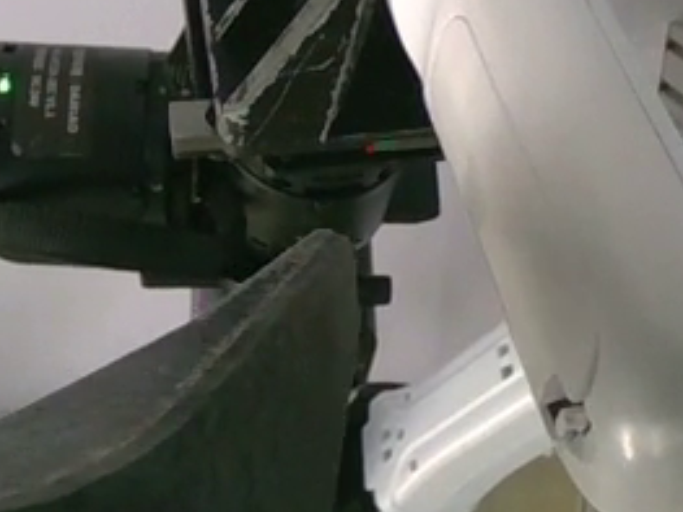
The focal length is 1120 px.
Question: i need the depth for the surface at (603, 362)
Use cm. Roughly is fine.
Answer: 13

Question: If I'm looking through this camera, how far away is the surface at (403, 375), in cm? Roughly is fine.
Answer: 81

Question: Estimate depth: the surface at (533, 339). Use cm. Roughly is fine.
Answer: 15

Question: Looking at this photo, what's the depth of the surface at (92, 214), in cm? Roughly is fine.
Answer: 32

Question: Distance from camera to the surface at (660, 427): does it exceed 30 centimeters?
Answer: no

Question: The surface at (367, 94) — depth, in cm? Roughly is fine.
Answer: 23

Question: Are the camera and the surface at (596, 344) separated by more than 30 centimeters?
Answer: no

